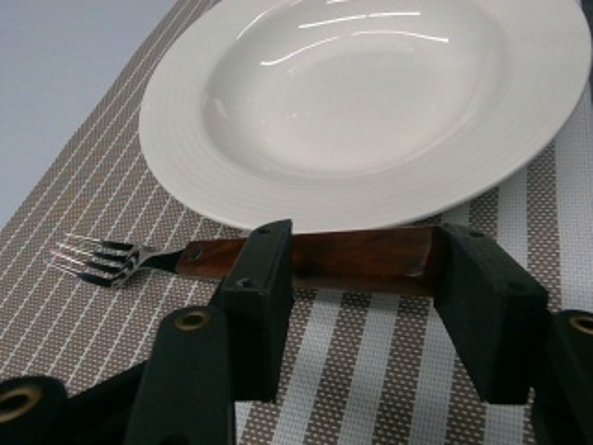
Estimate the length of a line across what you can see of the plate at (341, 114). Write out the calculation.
True span ≈ 19.1 cm
Edges: (139, 115), (567, 115)
Span in the image = 567 - 139 = 428 px
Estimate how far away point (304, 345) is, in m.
0.157
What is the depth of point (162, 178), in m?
0.173
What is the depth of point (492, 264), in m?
0.079
